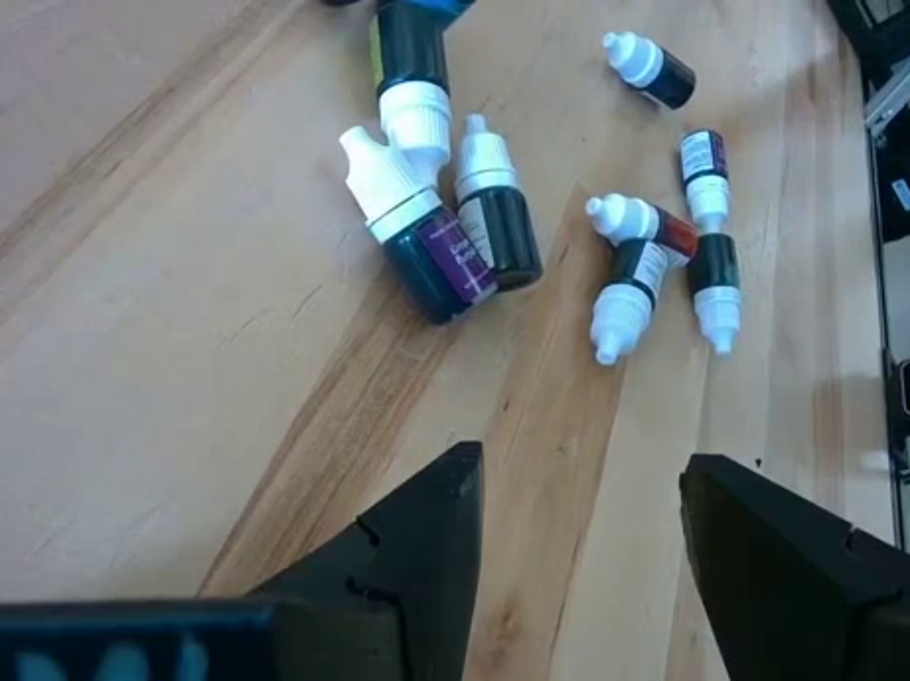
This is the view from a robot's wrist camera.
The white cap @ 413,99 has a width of 1.2 centimetres.
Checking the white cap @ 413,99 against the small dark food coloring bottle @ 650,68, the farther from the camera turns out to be the small dark food coloring bottle.
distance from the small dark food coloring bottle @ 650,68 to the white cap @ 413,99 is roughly 9.9 centimetres
